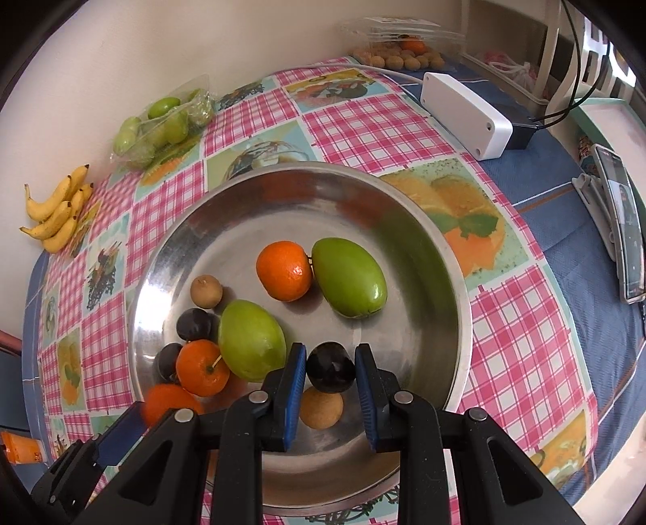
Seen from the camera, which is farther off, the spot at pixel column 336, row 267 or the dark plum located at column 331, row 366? spot at pixel column 336, row 267
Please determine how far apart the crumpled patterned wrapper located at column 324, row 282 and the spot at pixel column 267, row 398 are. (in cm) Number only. no crumpled patterned wrapper visible
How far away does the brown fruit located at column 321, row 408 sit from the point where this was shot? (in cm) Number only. 12
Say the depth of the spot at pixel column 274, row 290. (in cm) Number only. 14
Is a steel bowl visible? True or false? true
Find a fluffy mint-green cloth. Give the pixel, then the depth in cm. can't see any fluffy mint-green cloth
